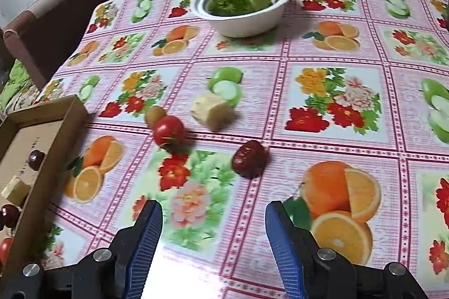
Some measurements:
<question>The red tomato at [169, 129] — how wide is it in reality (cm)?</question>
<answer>I'd estimate 3.0 cm.</answer>
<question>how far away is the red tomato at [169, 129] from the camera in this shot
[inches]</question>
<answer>I'd say 9.0 in.</answer>
